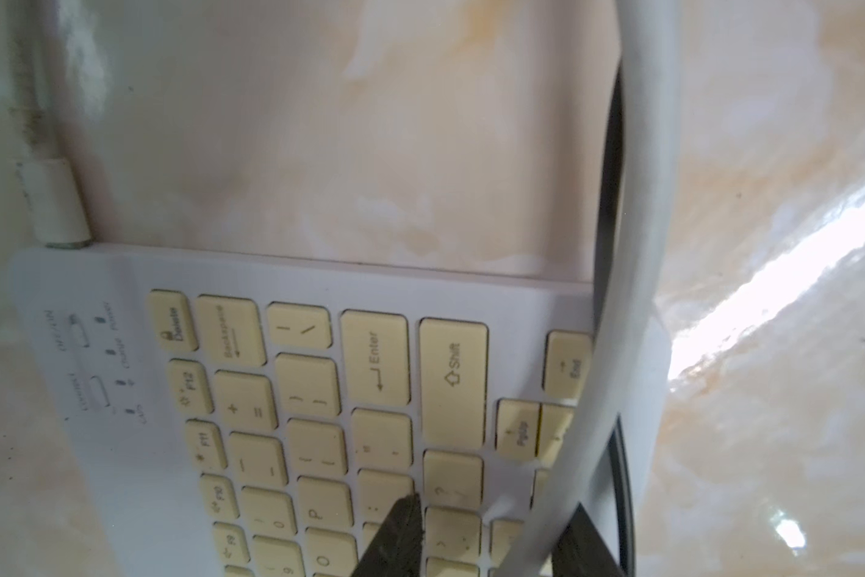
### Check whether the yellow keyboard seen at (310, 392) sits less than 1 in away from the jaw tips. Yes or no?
no

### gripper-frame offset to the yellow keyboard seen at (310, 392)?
left: 1.6 in / up: 1.0 in / forward: 0.5 in

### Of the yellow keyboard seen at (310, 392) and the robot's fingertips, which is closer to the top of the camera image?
the yellow keyboard seen at (310, 392)

